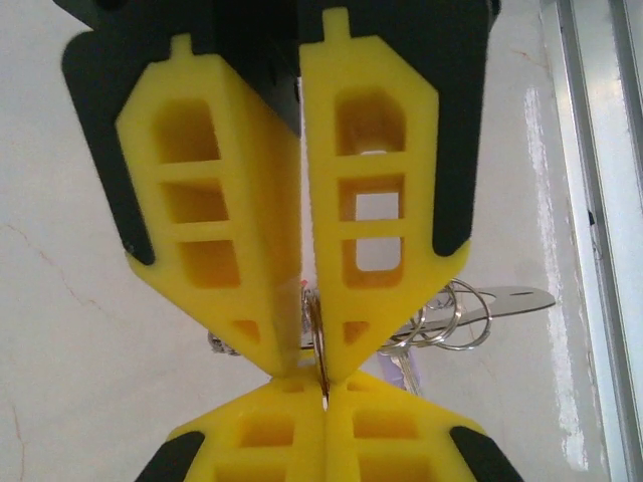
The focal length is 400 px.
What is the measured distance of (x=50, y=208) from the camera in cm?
32.5

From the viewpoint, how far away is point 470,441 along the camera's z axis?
0.06m

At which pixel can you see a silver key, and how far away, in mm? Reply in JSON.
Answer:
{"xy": [522, 297], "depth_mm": 244}

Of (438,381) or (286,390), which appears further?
(438,381)

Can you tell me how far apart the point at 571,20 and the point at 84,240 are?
0.39 metres

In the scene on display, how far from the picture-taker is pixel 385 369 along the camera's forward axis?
255mm

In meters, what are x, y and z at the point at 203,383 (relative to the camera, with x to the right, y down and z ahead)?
(-0.085, 0.102, 0.282)

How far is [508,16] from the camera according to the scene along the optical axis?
0.863 feet

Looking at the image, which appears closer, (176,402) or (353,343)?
(353,343)

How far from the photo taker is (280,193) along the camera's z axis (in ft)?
0.27

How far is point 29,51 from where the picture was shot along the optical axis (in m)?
0.35

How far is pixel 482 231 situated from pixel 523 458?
0.457 ft

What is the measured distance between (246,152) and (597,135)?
0.26 meters

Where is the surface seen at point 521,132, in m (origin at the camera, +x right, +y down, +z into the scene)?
(0.130, -0.070, 0.254)

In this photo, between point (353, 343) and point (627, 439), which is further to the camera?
point (627, 439)

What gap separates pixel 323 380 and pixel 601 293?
22.7 cm

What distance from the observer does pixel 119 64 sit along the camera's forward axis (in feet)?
0.19

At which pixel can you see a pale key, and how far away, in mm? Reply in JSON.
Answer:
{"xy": [407, 374], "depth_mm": 250}

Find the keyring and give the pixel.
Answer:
(317, 336)

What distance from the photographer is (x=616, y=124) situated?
9.54 inches
